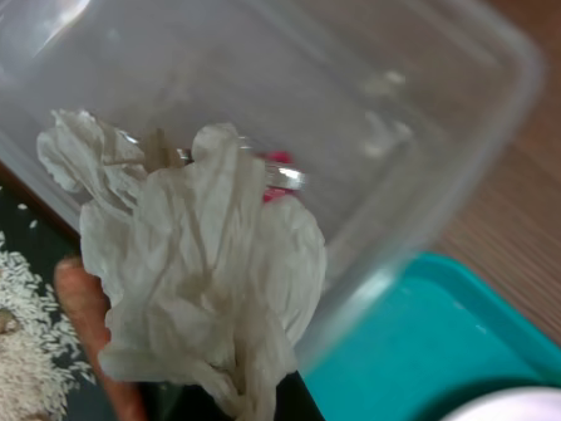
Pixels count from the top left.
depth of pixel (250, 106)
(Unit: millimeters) 277 millimeters
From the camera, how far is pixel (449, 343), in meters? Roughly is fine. 0.26 meters
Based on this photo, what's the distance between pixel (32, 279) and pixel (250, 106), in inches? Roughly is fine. 7 inches
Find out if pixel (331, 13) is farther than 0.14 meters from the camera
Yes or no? yes
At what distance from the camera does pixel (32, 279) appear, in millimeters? 244 millimeters
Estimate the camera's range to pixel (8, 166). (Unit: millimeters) 255 millimeters
